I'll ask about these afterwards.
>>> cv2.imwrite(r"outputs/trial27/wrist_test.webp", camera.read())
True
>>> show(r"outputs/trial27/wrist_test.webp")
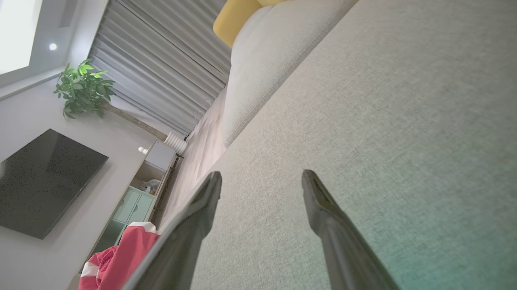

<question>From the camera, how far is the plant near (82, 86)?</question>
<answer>~8.7 feet</answer>
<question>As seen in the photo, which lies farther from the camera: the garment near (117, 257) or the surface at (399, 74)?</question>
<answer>The garment near (117, 257)</answer>
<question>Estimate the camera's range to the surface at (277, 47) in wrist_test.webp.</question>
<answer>~2.0 feet</answer>
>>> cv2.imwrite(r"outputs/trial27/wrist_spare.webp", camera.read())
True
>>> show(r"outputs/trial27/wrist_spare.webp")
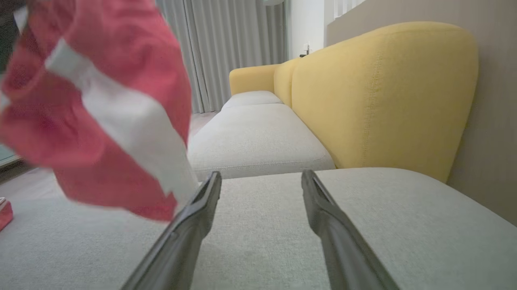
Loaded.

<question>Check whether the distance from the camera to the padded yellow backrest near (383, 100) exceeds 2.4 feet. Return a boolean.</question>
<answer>False</answer>
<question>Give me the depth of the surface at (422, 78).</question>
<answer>~1.5 feet</answer>
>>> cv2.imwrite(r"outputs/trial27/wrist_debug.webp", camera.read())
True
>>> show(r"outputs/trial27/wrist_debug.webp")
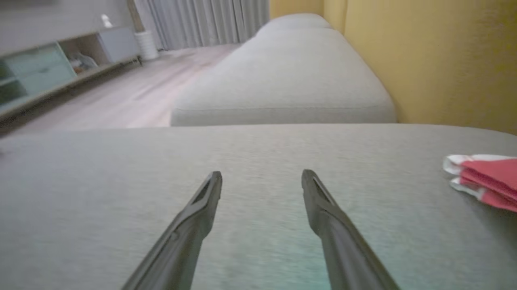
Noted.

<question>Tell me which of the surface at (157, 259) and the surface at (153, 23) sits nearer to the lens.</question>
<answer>The surface at (157, 259)</answer>
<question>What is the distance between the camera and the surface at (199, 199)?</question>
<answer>~0.3 feet</answer>
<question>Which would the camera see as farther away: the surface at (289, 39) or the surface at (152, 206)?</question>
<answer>The surface at (289, 39)</answer>
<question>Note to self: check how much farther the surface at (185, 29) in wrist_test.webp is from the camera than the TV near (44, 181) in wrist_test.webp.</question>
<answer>~3.8 feet</answer>
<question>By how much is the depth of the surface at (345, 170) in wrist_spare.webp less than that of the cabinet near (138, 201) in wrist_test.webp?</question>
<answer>5.8 feet</answer>
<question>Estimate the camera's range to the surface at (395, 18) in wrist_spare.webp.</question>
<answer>~2.6 feet</answer>
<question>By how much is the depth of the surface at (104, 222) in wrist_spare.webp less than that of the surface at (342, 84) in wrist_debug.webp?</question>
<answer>0.5 feet</answer>
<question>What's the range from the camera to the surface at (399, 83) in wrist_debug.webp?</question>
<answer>~1.6 feet</answer>
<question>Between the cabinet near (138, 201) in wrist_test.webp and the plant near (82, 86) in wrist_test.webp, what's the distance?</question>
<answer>~6.2 feet</answer>
